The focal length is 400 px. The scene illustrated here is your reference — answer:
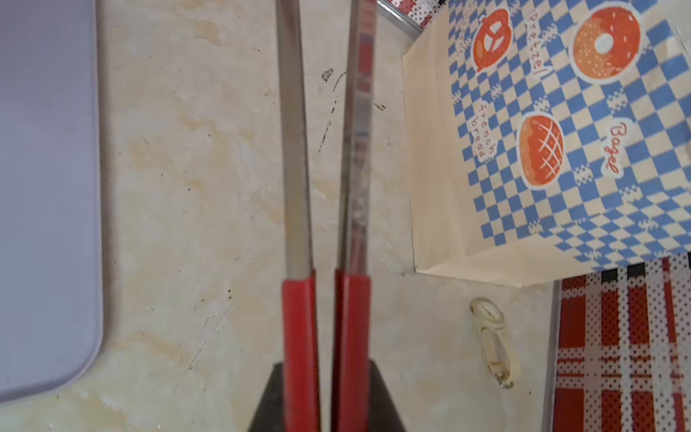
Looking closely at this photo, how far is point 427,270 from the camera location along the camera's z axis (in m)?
0.433

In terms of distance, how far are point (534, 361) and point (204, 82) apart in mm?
461

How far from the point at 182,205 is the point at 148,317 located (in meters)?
0.091

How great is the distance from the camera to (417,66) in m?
0.484

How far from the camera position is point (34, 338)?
27.9cm

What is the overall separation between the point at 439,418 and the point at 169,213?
31.0cm

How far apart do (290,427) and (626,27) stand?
305mm

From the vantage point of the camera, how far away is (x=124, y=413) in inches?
11.65

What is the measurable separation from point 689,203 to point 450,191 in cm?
17.5

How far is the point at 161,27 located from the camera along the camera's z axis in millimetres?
386

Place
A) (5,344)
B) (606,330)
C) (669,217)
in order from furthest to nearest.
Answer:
(606,330) > (669,217) > (5,344)

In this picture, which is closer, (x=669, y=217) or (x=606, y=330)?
(x=669, y=217)

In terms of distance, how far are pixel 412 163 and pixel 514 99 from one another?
6.14 inches

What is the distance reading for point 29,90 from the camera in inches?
12.36

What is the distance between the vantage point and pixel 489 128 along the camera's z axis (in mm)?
355

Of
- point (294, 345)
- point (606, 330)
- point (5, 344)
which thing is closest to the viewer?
point (294, 345)

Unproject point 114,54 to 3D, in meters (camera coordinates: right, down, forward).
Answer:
(-0.222, -0.145, 0.357)

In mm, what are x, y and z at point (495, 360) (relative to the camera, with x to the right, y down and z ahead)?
(158, 140, 450)

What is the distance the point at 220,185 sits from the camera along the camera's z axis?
0.372 metres

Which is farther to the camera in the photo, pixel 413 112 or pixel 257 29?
pixel 413 112

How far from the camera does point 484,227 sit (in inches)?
14.17

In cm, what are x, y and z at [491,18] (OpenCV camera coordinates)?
(13.7, -17.5, 36.3)

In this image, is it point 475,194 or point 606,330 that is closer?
point 475,194
